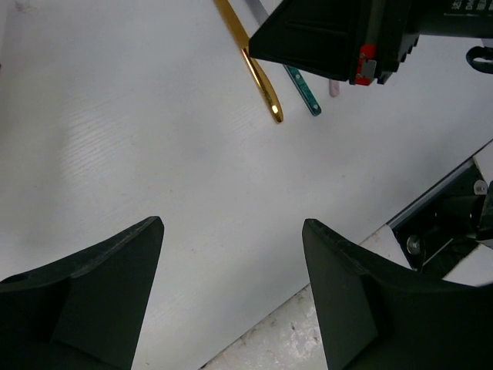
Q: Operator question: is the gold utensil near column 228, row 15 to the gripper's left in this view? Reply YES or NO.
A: YES
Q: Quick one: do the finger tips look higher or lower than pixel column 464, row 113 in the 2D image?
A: lower
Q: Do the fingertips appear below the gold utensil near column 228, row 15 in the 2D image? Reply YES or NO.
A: YES
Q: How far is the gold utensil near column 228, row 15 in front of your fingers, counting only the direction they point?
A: 0.329 m
